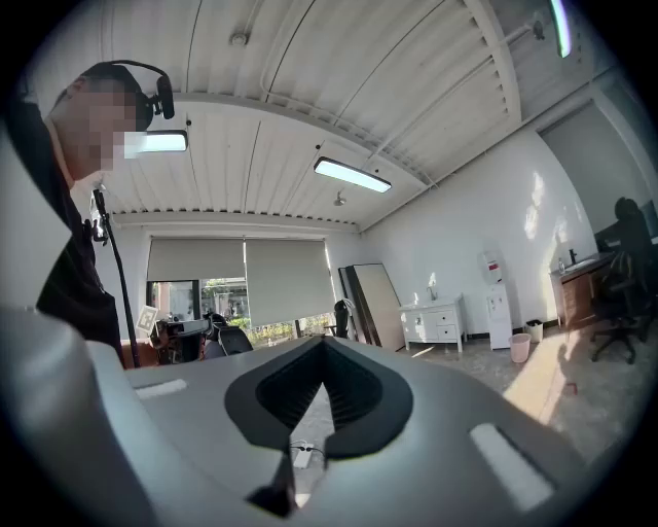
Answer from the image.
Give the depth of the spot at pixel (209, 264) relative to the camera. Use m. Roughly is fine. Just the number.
2.4
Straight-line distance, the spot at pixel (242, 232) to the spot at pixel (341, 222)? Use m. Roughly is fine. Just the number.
2.3
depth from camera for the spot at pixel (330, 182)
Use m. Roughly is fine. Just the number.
2.4
